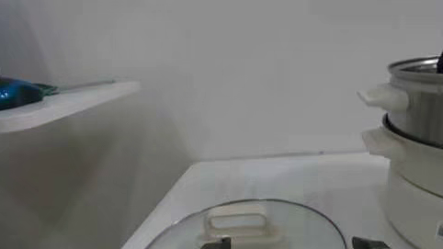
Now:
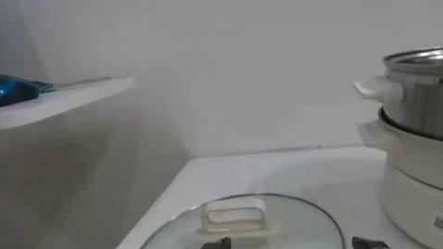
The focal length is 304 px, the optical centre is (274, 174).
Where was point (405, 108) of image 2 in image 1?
[410, 116]
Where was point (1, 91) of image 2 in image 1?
[6, 94]
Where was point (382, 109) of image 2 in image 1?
[387, 117]
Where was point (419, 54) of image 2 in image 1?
[424, 62]
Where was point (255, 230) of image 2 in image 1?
[257, 236]
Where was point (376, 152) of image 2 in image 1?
[380, 158]
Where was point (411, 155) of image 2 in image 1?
[415, 163]
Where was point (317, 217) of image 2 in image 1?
[320, 223]
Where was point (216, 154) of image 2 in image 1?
[218, 159]
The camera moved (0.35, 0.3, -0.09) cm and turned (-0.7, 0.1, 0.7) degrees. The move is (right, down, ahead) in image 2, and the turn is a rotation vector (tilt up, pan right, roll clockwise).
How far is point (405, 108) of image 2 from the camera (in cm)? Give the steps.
In image 1: (410, 116)
Lens distortion: small
Corrected for the turn = (410, 116) rotated by (0.7, -0.1, -0.7) degrees = (409, 111)
Shift in x = 409 − 405 = 4 px, too small to triangulate
Estimated depth ≈ 33.5 cm
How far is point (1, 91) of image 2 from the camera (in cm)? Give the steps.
In image 1: (6, 94)
Lens distortion: small
Corrected for the turn = (6, 94) rotated by (0.7, -0.1, -0.7) degrees = (3, 93)
Shift in x = 3 − 1 = 2 px, too small to triangulate
Estimated depth ≈ 37.6 cm
